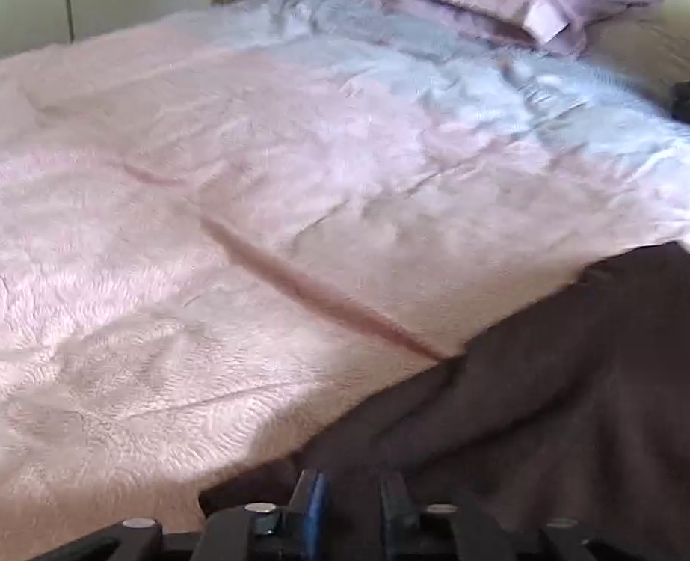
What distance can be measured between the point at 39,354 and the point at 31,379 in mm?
21

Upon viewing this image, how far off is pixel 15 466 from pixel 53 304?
0.423ft

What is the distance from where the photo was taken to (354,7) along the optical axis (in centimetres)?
119.0

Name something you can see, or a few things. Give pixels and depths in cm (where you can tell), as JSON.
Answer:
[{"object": "pink bedspread", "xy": [69, 230], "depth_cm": 39.9}, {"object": "dark brown garment", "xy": [652, 409]}]

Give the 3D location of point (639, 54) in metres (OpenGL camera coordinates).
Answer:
(0.600, 0.495, -0.978)

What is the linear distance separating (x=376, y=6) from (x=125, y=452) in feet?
3.930

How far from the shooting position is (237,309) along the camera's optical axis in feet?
1.044

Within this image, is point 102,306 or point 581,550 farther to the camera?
point 102,306

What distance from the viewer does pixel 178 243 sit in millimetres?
385

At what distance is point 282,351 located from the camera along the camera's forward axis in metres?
0.287

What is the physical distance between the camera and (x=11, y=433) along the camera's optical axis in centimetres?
23.3

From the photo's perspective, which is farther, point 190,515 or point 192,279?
point 192,279

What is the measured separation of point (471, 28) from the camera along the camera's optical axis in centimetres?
108.3

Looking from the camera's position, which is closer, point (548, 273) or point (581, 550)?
point (581, 550)

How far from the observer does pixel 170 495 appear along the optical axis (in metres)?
0.209

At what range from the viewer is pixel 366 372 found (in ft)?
0.897

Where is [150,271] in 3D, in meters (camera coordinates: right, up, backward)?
(-0.129, 0.009, -0.354)

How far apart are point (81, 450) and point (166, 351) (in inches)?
2.94
